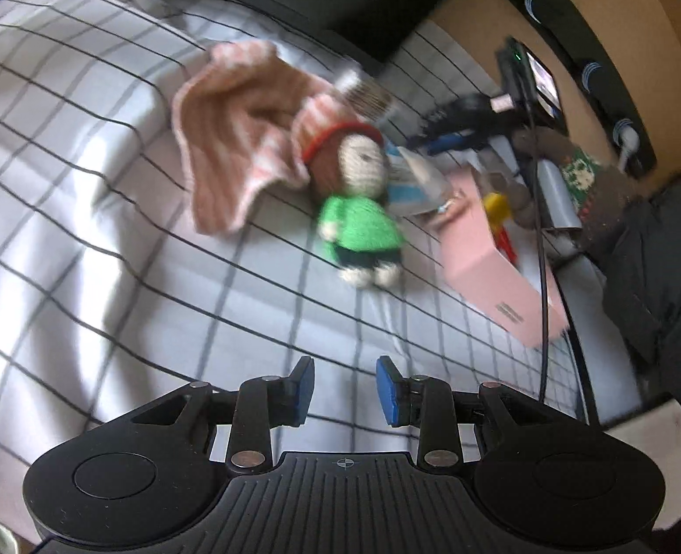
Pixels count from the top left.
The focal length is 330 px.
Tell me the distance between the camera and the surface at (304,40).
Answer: 31.9 cm
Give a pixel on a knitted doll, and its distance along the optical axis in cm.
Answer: (361,201), 23.1 cm
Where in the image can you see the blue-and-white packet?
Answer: (409,179)
